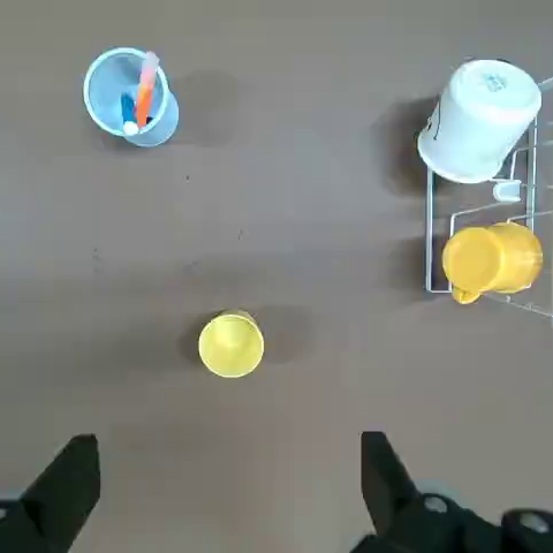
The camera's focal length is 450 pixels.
[INFO] the yellow IKEA cup at 499,258 size along longest axis: 10 centimetres
[INFO] the yellow IKEA cup at 499,258 span across: 7 centimetres
